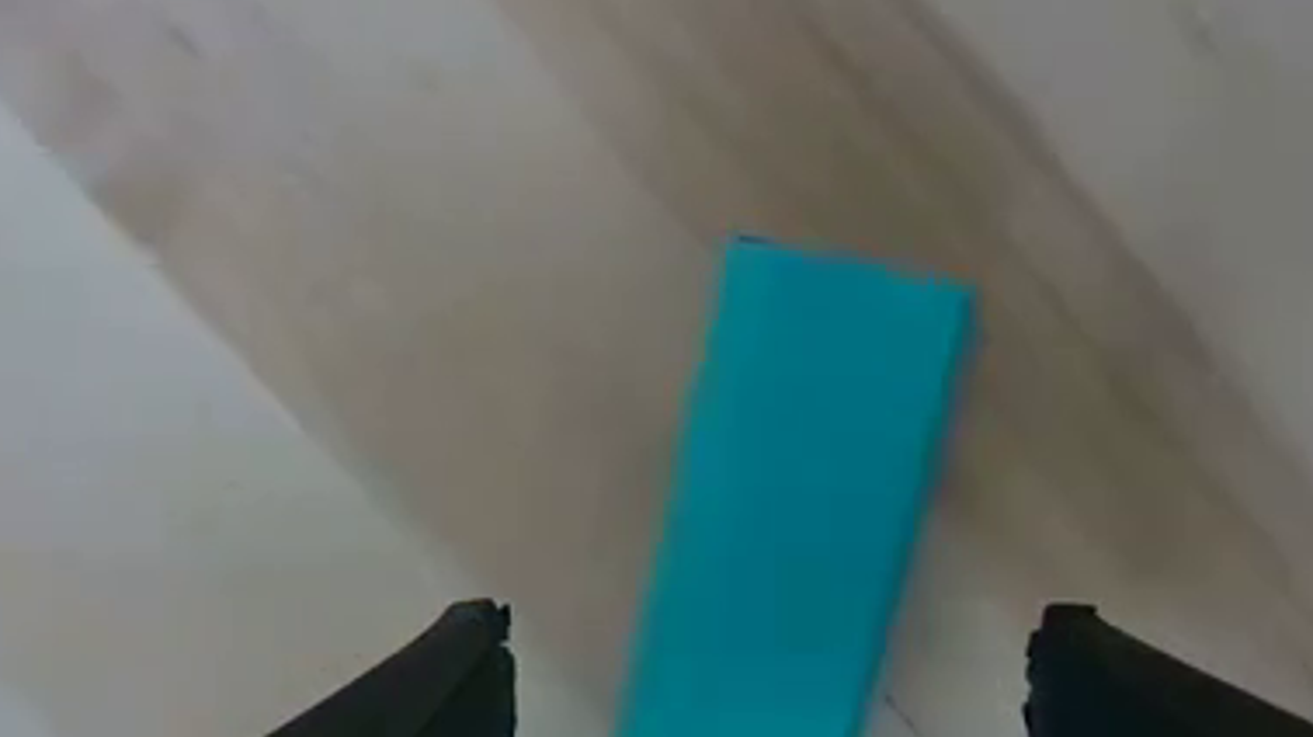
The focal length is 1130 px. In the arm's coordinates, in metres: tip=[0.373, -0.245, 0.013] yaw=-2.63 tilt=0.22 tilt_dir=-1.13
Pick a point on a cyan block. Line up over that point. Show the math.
Cyan block: at (790, 603)
Going straight down, the gripper lands at: (776, 649)
Offset right in the image ≈ 0.001 m
Offset up in the image ≈ 0.004 m
Image right, in the arm's axes = (cos(yaw), sin(yaw)) = (cos(-2.63), sin(-2.63)) = (-0.872, -0.490)
Image up, in the arm's axes = (-sin(yaw), cos(yaw)) = (0.490, -0.872)
Move = offset right × image right + offset up × image up = 0.001 × (-0.872, -0.490) + 0.004 × (0.490, -0.872) = (0.001, -0.004) m
New position = tip + move = (0.373, -0.245) + (0.001, -0.004) = (0.374, -0.249) m
Distance to move = √(0.001² + (-0.004)²) = 0.004 m
Lined up before moving (within 0.02 m)? 0.004 < 0.02, so yes
